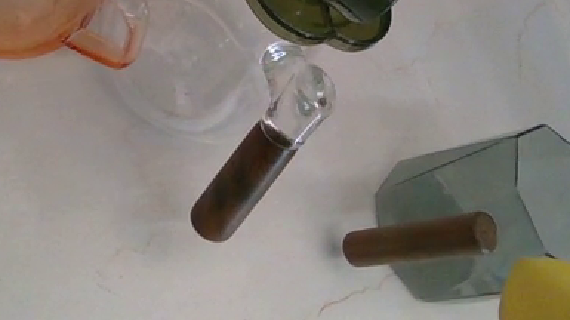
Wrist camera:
Input: distance from fingertips to the brown tube @ (461, 236)? A rough figure will do. Tell me briefly.
Output: The brown tube @ (461, 236) is 213 mm away.
